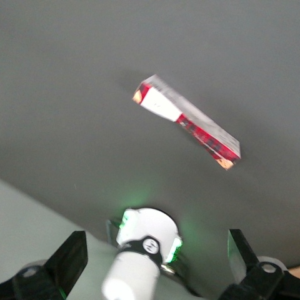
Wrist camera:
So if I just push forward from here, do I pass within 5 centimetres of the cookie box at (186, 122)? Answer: no
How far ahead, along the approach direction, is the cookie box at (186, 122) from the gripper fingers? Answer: 31.3 centimetres
